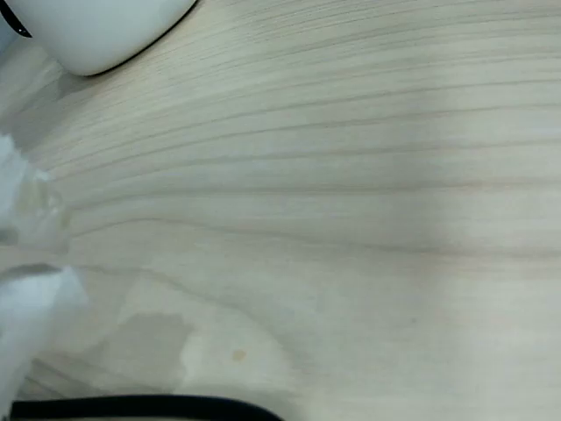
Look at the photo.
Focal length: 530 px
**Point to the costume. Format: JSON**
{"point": null}

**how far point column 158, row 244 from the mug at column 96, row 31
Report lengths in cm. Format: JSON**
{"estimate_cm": 11.0}

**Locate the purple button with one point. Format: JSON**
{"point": null}

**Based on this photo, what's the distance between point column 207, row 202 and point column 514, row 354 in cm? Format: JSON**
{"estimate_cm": 7.3}

